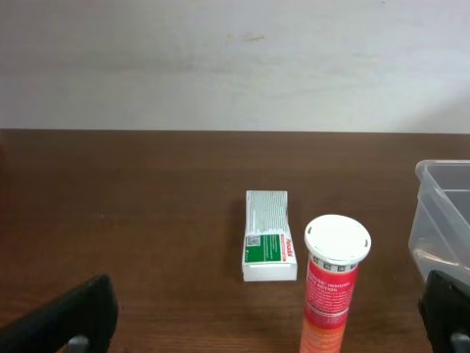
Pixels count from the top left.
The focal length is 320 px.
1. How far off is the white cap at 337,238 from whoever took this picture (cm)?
About 16.2 cm.
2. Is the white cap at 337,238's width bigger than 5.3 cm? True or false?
false
